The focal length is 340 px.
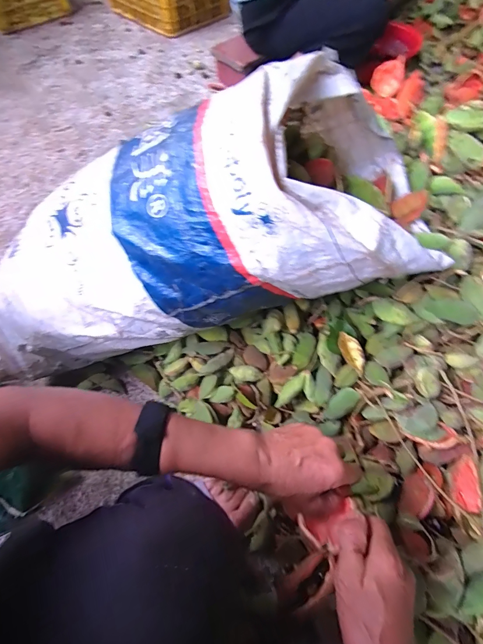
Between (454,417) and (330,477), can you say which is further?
(454,417)

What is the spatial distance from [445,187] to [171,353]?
0.620m

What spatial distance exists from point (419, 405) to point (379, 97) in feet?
2.179

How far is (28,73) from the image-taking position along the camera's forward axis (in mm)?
1438

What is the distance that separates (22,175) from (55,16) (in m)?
1.615

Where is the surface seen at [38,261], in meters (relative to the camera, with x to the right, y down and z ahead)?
(-0.347, -0.107, 0.571)

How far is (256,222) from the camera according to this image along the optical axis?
37.0 centimetres

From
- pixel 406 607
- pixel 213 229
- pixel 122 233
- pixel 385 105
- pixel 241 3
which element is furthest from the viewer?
pixel 241 3

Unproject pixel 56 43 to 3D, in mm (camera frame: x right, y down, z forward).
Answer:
(-922, -1394, 1572)

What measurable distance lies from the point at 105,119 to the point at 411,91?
42.03 inches

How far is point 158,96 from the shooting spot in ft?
4.410

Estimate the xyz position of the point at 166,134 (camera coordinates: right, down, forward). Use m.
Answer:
(-0.097, -0.246, 0.422)

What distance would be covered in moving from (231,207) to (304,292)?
0.539 feet

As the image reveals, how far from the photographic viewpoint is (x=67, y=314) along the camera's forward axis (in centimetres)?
55.7

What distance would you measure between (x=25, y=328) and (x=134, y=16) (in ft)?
6.674

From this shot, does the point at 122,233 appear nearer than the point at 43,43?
Yes

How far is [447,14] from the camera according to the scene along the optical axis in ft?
4.569

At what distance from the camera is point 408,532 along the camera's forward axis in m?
0.508

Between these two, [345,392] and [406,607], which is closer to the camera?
[406,607]

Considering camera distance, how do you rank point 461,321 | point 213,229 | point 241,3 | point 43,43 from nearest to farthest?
point 213,229 < point 461,321 < point 241,3 < point 43,43

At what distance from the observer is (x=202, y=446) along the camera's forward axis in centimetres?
32.1

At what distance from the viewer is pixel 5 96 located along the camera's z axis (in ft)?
4.460

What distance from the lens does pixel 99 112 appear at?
4.104 feet
